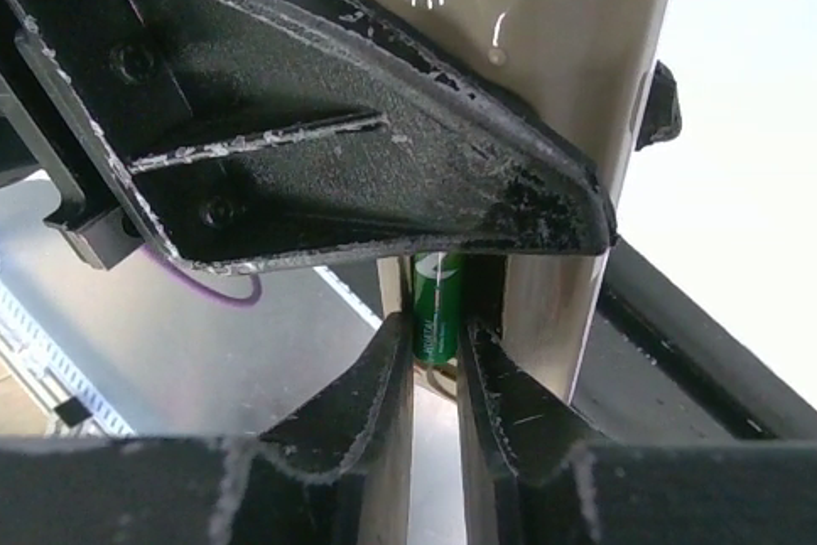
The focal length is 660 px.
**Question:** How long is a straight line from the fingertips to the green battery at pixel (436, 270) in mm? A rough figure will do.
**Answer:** Distance is 24 millimeters.

